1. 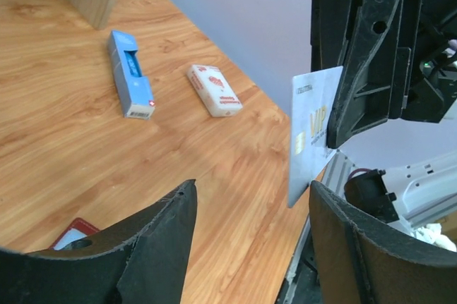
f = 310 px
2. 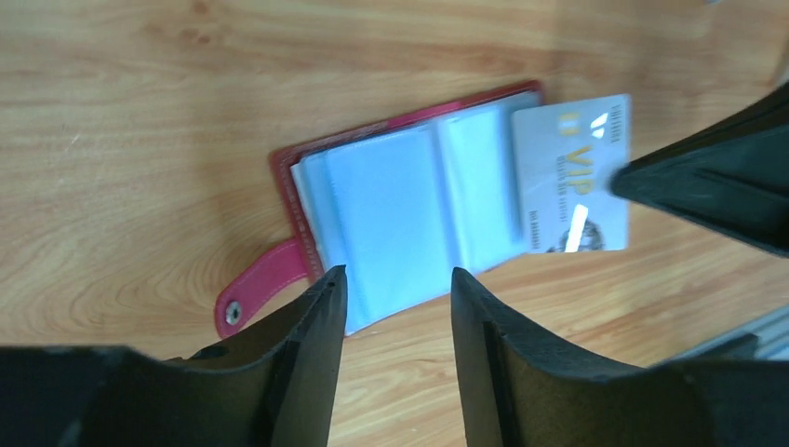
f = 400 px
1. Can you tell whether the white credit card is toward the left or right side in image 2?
Right.
